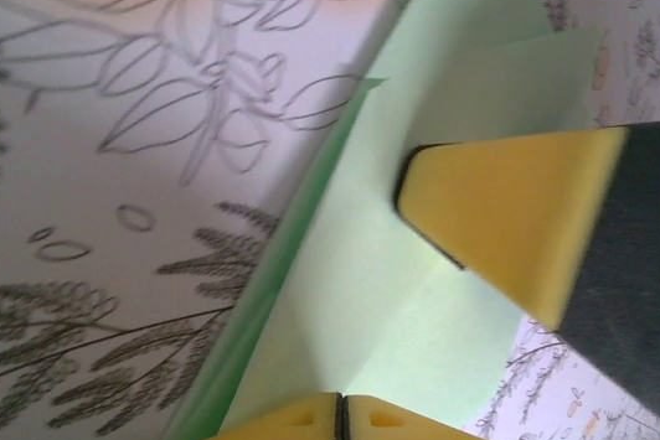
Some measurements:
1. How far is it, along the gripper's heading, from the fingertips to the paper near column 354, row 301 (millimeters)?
About 18 millimeters along the axis.
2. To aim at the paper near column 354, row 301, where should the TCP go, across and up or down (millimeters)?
3 millimeters right and 15 millimeters up, roughly.
